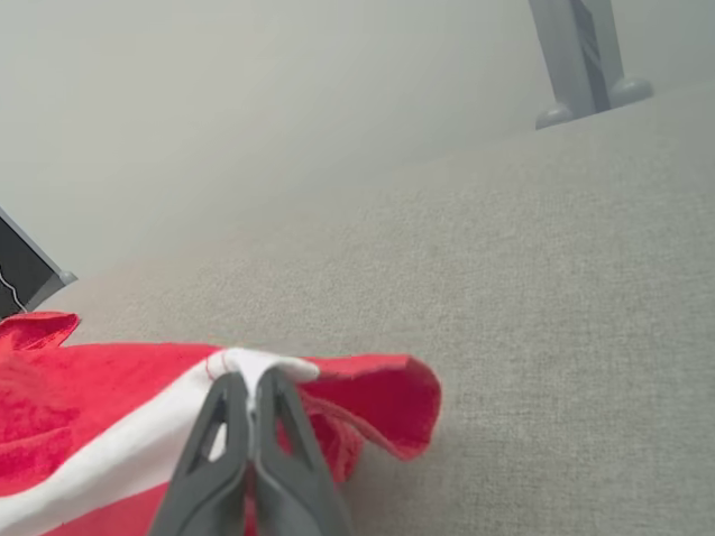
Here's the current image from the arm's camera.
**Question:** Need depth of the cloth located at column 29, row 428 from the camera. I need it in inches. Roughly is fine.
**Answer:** 8

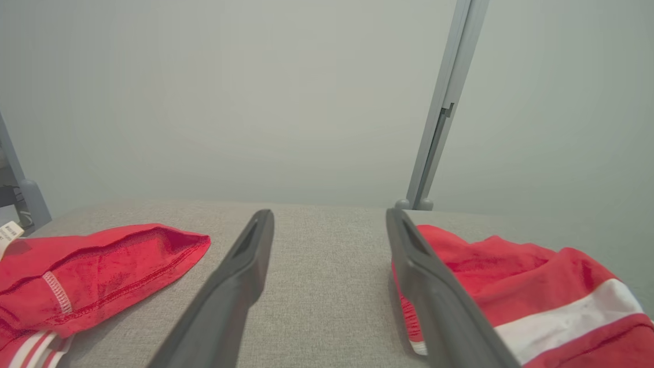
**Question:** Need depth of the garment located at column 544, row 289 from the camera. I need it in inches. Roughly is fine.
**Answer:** 9

